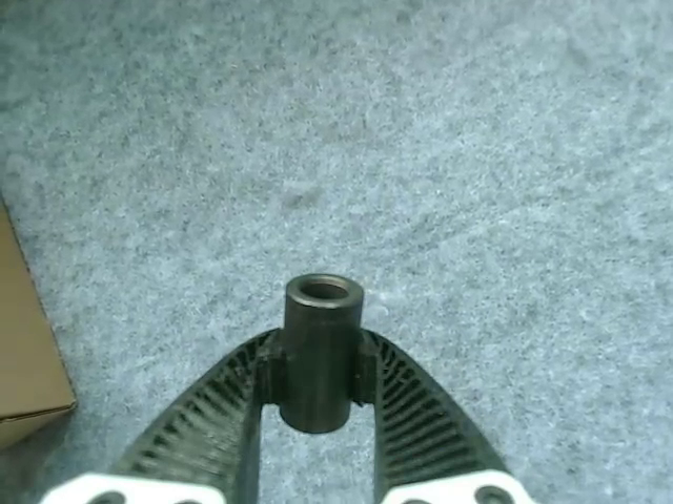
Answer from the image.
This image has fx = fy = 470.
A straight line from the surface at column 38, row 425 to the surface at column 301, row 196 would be 14.5 cm long.
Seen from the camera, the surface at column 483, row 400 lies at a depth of 17.3 cm.
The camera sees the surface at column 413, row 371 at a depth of 10.7 cm.
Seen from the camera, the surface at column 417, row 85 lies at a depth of 20.1 cm.
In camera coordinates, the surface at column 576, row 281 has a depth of 17.5 cm.
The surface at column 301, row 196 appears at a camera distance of 20.1 cm.
